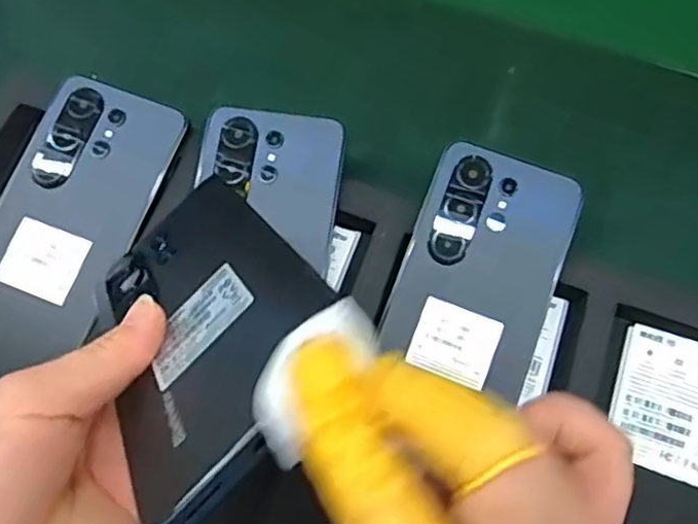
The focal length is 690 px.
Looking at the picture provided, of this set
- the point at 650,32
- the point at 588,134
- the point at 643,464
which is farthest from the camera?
the point at 650,32

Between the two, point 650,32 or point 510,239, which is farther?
point 650,32

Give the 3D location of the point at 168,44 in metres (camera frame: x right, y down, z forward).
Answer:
(-0.117, -0.141, 0.447)

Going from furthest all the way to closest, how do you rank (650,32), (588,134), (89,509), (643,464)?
(650,32) > (588,134) > (643,464) > (89,509)

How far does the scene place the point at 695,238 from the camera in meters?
0.39

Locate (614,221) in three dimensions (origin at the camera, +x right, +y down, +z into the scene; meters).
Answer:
(0.154, -0.023, 0.395)

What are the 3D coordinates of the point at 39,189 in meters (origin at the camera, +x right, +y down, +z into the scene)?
(-0.167, -0.039, 0.381)

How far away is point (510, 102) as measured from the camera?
42.7 cm

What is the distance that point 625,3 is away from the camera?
696 mm

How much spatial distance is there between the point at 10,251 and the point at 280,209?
0.14 metres

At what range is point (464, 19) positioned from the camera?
436 millimetres

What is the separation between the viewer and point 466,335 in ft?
1.16

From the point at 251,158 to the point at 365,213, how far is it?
6.9 centimetres

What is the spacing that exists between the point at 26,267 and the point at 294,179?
147mm

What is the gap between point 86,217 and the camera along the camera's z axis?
1.239 feet

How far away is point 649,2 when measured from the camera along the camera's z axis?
2.241ft

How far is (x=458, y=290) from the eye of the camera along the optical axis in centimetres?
35.6

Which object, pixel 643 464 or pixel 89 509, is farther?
pixel 643 464

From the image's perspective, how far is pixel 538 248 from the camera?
0.35m

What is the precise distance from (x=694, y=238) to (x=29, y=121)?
383mm

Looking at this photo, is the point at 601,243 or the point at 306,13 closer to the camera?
the point at 601,243

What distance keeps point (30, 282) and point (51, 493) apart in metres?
0.19

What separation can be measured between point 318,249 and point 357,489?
216 mm
